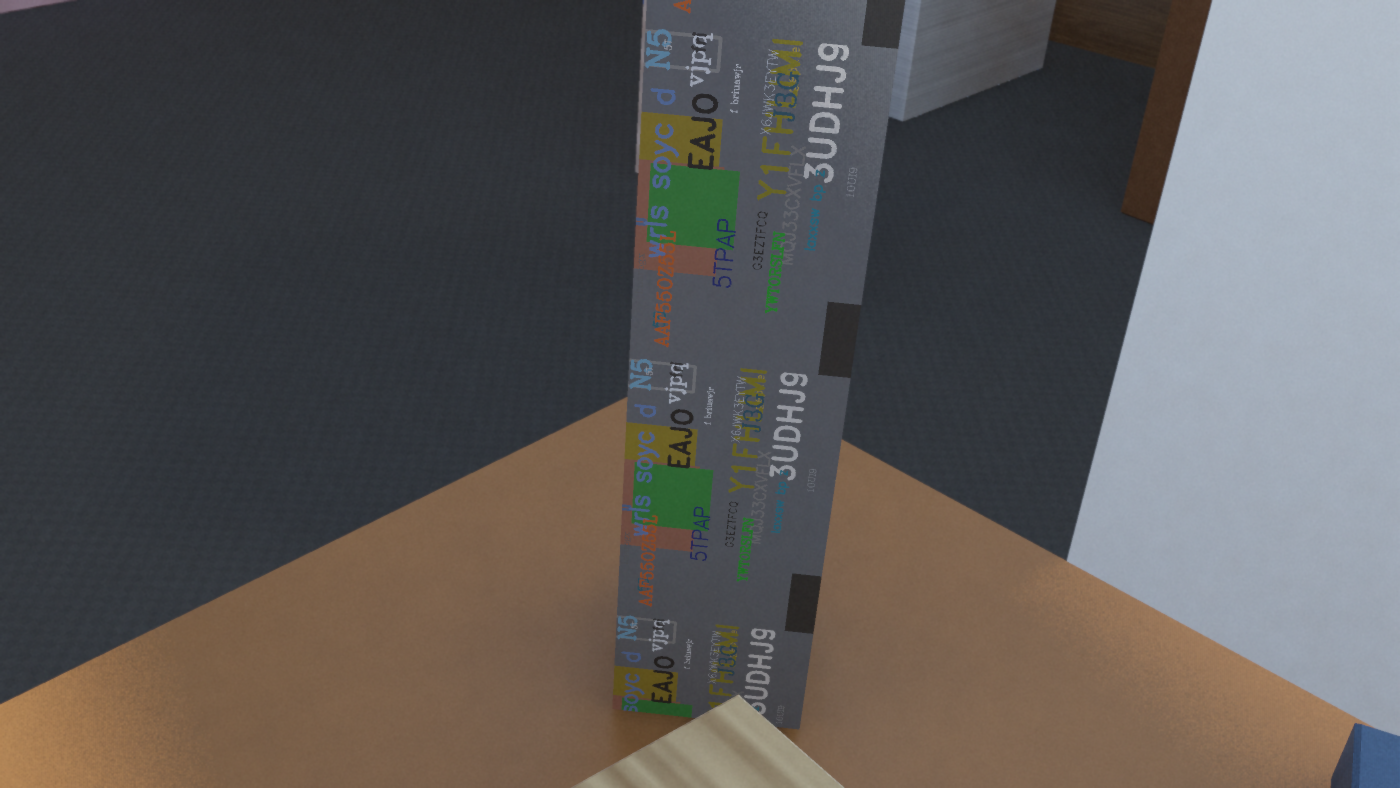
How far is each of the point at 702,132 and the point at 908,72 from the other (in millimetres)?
2415

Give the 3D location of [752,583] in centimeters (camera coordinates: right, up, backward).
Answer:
(1.0, -3.7, -28.3)

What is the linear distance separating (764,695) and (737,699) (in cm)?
6.4

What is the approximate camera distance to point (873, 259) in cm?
213.1

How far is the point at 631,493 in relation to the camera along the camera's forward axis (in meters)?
0.274

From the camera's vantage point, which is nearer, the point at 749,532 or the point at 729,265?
the point at 729,265

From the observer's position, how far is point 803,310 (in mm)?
250

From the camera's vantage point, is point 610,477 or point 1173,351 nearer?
point 610,477

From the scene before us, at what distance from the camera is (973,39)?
2672mm

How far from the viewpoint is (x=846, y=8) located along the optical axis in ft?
0.728

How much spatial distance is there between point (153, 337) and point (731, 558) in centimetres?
167.9

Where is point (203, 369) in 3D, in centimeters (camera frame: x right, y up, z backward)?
(-60.5, 3.0, -175.1)

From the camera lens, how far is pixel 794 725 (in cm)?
30.3

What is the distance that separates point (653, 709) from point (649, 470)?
0.202 feet

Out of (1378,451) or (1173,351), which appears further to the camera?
(1173,351)

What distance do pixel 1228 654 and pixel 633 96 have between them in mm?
2389

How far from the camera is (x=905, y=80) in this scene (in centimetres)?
257.2

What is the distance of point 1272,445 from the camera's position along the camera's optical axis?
0.684 m

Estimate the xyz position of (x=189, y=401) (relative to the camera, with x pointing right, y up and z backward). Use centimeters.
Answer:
(-60.1, -0.9, -169.0)

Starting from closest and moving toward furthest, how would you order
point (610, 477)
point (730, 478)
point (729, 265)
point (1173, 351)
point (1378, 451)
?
point (729, 265), point (730, 478), point (610, 477), point (1378, 451), point (1173, 351)

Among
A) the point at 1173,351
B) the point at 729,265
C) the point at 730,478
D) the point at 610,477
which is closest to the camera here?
the point at 729,265

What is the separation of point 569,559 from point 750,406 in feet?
0.334

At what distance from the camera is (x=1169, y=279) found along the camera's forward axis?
69.0 cm
